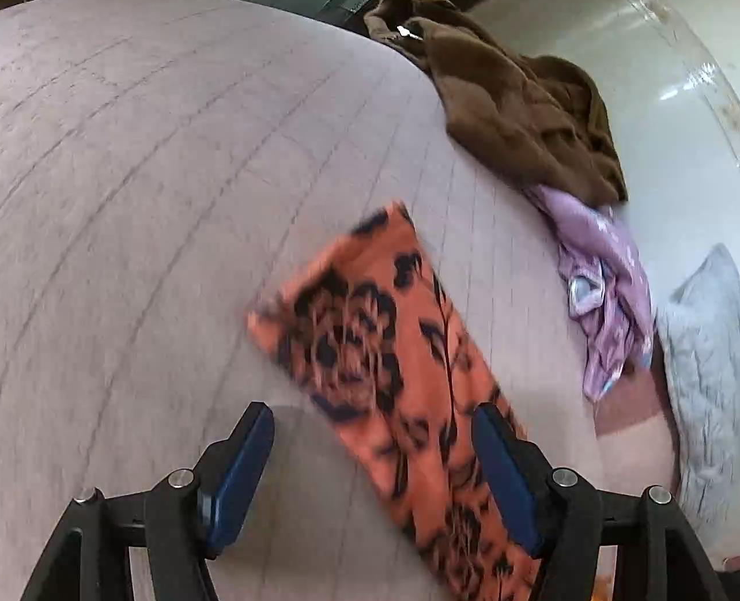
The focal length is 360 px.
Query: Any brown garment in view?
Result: Yes.
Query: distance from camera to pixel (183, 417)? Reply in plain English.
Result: 9.3 cm.
